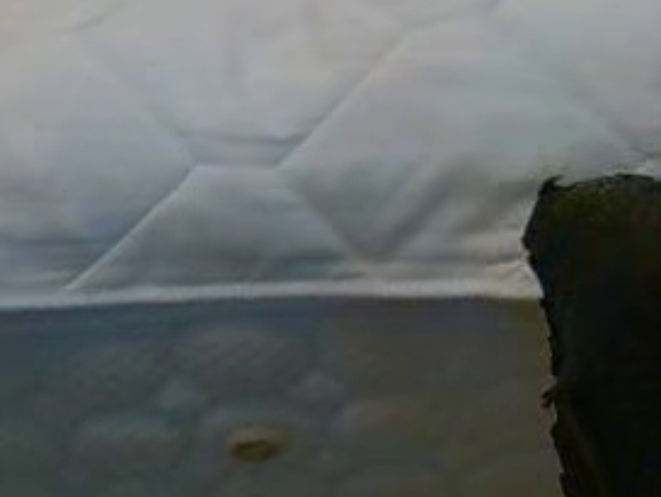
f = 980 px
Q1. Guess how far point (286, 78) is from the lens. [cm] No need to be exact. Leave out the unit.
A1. 43

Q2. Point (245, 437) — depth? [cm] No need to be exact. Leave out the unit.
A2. 51

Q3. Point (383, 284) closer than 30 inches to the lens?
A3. yes

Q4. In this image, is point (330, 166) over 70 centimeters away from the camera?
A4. no

